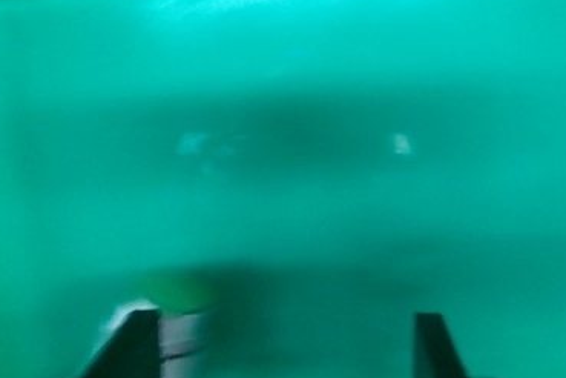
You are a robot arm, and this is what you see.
distance from fingertips to the green button at (180, 295) (centimetres)? Roughly is fine. Answer in JSON.
=> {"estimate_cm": 6}
